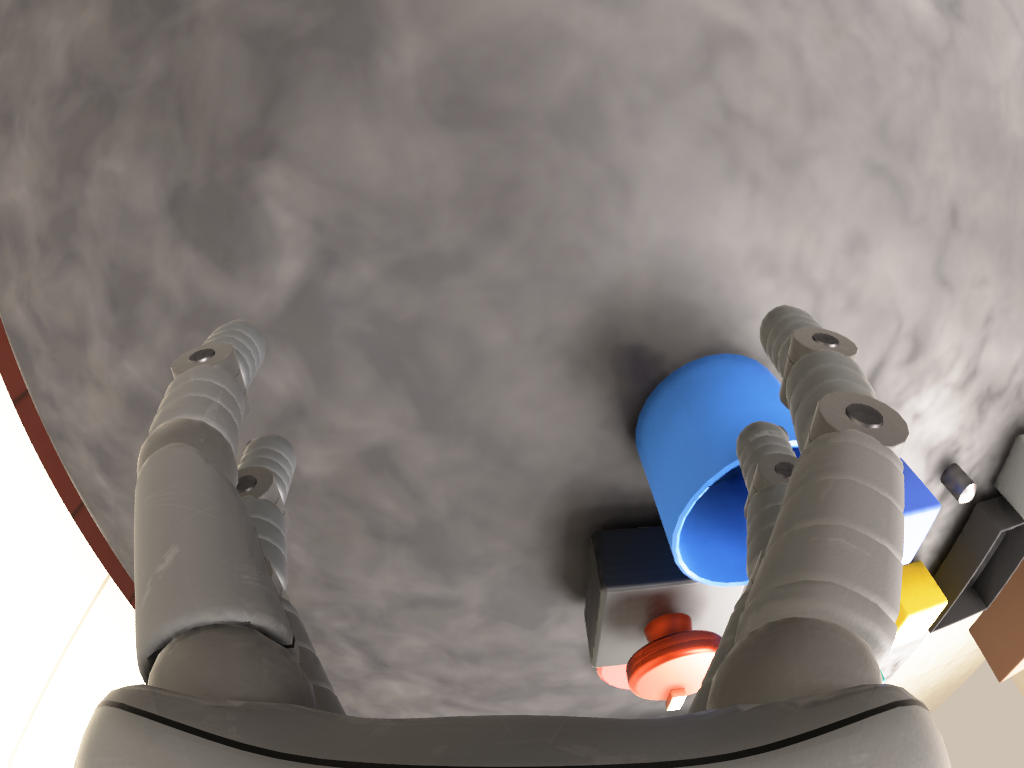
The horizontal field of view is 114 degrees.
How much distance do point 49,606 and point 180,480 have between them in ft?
1.13

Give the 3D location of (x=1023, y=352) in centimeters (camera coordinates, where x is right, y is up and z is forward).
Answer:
(34.5, 2.1, 22.4)

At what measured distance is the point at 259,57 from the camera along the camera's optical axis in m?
0.16

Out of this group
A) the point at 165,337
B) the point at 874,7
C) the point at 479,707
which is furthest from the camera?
the point at 479,707

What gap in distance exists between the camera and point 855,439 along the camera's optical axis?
0.07 m

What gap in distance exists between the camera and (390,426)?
241 mm

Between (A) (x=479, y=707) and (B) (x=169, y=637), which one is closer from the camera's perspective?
(B) (x=169, y=637)

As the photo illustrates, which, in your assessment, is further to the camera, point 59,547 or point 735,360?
point 59,547

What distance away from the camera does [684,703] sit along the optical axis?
39.9cm

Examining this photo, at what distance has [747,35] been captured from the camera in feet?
0.51

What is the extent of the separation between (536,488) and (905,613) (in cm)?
30.4

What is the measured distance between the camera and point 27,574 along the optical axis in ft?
0.70

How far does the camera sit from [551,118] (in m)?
0.17

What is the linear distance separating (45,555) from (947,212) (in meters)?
0.58

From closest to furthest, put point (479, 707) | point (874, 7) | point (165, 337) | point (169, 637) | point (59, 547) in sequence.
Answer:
1. point (169, 637)
2. point (874, 7)
3. point (165, 337)
4. point (59, 547)
5. point (479, 707)

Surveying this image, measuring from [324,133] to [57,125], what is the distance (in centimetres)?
15.1

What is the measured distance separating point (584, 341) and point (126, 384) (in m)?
0.24

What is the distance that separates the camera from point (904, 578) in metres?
0.30

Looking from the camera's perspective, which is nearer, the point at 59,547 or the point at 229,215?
the point at 229,215

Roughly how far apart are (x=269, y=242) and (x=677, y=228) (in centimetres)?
17.0

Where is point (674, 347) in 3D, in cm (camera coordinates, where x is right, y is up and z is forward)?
(7.3, 1.6, 22.3)

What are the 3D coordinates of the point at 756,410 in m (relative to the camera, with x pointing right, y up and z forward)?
(0.094, -0.010, 0.182)

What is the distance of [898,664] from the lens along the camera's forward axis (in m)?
0.42
